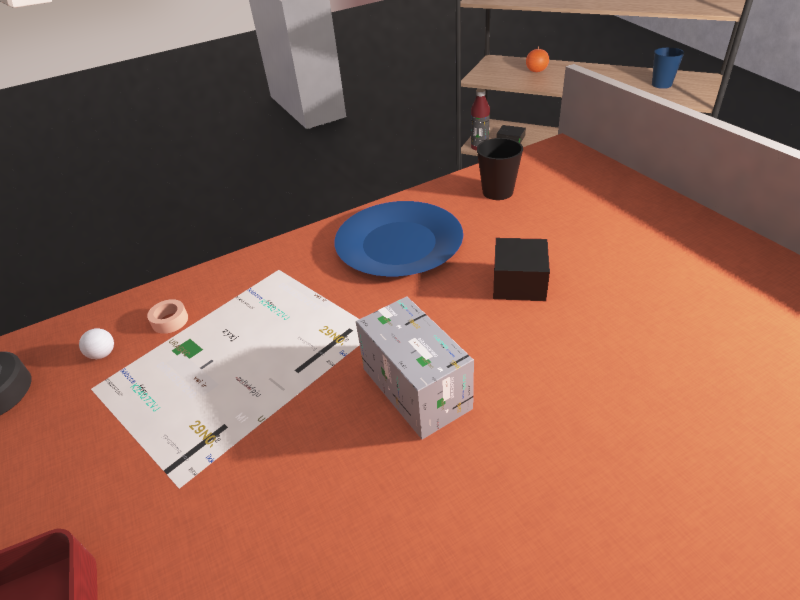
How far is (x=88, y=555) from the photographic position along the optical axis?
0.53 metres

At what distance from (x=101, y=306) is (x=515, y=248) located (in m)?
0.60

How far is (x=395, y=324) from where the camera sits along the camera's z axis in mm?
630

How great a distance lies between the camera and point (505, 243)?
0.78 m

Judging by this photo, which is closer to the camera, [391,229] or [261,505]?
[261,505]

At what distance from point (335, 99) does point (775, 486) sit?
2981mm

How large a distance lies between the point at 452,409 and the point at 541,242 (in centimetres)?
28.8

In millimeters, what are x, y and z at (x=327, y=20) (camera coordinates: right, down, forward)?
(-368, -1417, 2877)

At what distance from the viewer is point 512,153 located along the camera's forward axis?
949 millimetres

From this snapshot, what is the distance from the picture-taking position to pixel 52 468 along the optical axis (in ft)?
2.04

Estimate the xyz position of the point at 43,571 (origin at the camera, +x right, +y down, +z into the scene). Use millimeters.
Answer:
(-334, 255, 532)

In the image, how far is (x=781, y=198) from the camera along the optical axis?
2.580ft

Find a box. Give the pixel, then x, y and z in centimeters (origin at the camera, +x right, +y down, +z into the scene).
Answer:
[521, 269], at (15.7, -3.9, 73.4)

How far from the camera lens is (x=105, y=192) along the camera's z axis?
2.79m

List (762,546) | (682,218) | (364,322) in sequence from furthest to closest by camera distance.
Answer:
(682,218)
(364,322)
(762,546)

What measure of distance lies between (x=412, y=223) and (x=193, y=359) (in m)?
0.40

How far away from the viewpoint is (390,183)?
8.672ft

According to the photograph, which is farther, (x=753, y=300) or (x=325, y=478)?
(x=753, y=300)
